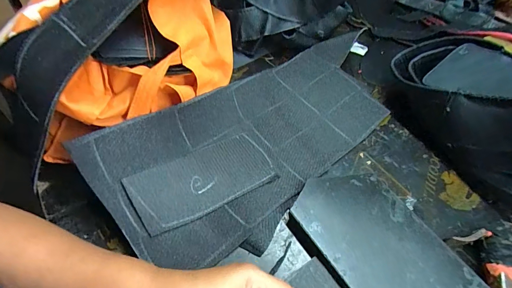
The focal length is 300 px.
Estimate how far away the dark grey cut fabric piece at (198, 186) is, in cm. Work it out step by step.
Edge pixels: (134, 208), (268, 157)
True size ≈ 18.4 cm
Size in pixels = √((268 - 134)² + (208 - 157)²) = 143 px
Distance from the camera = focal length × true size / size in pixels = 300 × 18.4 / 143 = 38.6 cm
